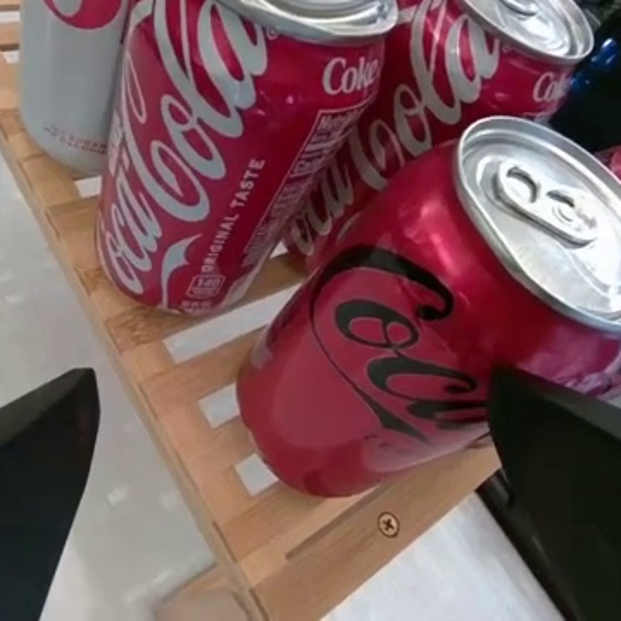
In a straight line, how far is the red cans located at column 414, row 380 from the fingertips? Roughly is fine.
3 centimeters.
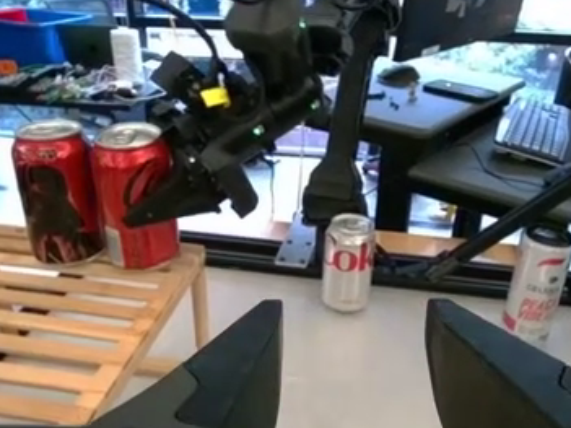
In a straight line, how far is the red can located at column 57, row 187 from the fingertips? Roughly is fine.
40 centimeters.
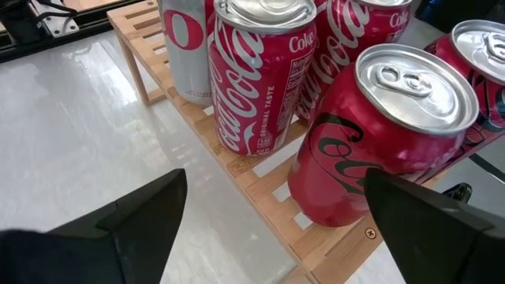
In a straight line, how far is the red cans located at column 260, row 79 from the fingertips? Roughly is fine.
6 centimeters.
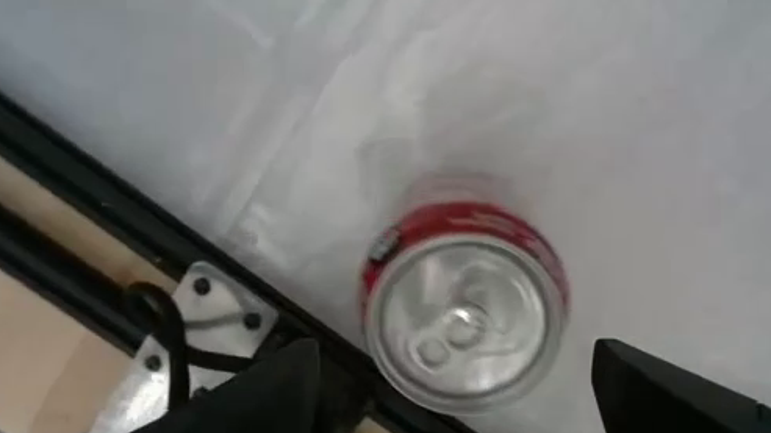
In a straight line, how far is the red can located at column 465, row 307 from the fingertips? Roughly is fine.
9 centimeters.
